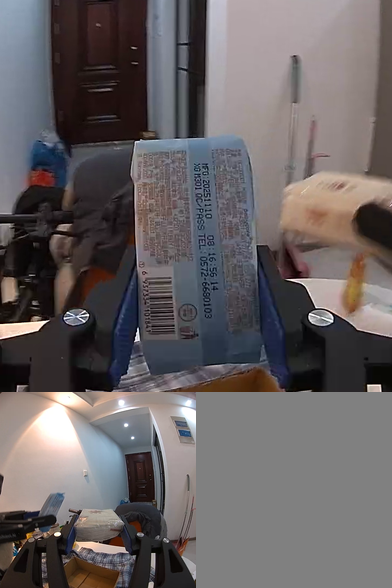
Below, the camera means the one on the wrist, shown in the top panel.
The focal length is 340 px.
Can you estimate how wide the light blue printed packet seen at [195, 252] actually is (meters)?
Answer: Around 0.039 m across.
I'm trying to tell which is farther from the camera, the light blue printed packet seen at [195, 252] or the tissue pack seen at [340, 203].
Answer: It would be the tissue pack.
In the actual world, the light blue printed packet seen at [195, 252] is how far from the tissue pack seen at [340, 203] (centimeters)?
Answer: I get 8.4 cm.
